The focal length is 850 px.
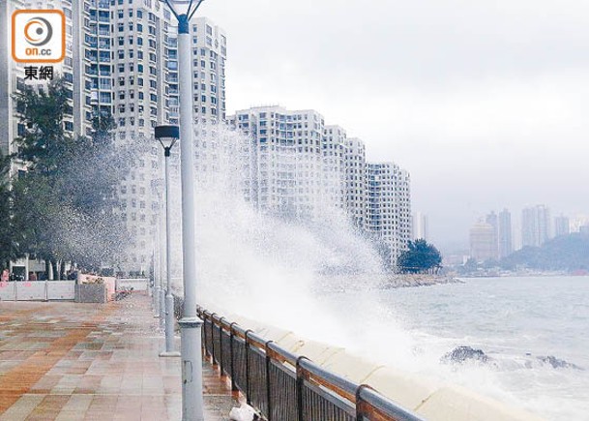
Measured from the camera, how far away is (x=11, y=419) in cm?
973

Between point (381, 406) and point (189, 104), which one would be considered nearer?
point (381, 406)

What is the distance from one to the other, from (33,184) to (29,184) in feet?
1.67

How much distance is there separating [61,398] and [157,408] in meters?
1.65

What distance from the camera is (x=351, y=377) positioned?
7.03 meters

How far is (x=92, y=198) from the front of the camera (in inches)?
2591

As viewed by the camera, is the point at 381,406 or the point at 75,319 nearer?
the point at 381,406

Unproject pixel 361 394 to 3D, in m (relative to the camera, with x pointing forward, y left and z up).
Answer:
(5.19, -0.41, -1.12)

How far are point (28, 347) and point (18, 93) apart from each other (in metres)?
55.0

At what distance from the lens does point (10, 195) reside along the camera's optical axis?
173ft

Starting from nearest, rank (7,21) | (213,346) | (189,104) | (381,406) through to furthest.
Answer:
(381,406) < (189,104) < (213,346) < (7,21)

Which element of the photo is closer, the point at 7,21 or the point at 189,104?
the point at 189,104

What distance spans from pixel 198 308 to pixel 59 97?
53228 mm

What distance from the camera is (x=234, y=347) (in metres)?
11.7

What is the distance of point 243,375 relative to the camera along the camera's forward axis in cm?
1089

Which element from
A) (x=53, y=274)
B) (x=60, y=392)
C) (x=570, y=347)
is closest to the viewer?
(x=60, y=392)

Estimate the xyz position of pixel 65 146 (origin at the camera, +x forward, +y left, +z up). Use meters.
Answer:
(65.19, 17.56, 4.89)

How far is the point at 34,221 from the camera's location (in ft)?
183

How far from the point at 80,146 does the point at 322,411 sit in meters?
62.9

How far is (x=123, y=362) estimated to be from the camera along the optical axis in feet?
51.8

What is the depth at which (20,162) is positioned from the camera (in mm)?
77875

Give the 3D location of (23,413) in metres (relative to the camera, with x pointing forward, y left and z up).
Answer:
(10.12, 3.22, -2.42)

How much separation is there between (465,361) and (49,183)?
123 ft
